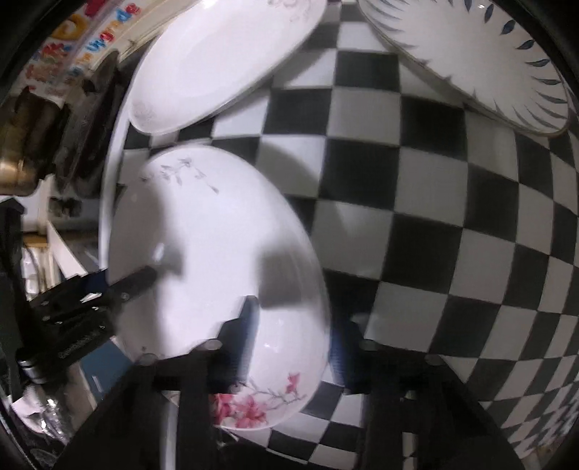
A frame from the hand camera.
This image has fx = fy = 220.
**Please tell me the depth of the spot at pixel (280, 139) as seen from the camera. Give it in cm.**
around 16.0 centimetres

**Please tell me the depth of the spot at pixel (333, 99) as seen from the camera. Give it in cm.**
around 14.6 centimetres

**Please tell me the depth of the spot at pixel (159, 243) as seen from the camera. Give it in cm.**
around 19.4 centimetres

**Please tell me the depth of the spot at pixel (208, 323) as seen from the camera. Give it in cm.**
around 18.2 centimetres

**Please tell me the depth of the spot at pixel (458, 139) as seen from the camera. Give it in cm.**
around 12.0 centimetres

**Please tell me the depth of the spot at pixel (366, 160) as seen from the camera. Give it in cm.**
around 14.3 centimetres

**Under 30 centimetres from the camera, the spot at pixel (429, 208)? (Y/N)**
Y

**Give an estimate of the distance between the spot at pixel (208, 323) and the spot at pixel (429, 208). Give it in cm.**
around 20.0 centimetres

